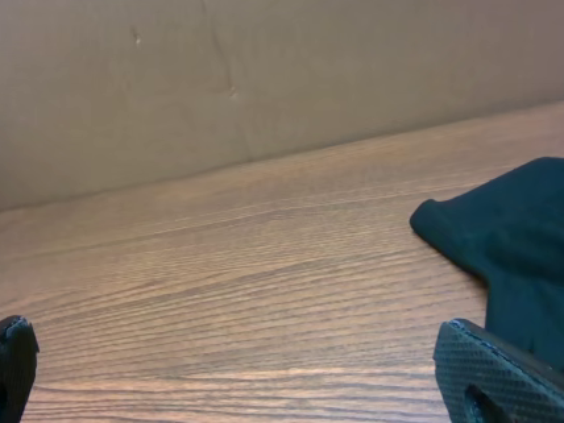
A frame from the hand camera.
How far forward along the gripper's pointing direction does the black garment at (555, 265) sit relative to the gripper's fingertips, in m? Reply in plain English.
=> The gripper's remaining advance to be level with the black garment at (555, 265) is 0.177 m.
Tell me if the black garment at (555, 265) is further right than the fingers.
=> yes
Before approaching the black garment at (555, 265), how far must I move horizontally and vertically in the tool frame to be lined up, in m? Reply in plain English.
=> The sideways and vertical offset from the gripper's axis to the black garment at (555, 265) is 0.224 m to the right and 0.105 m down.
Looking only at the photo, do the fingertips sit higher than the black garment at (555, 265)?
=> No.
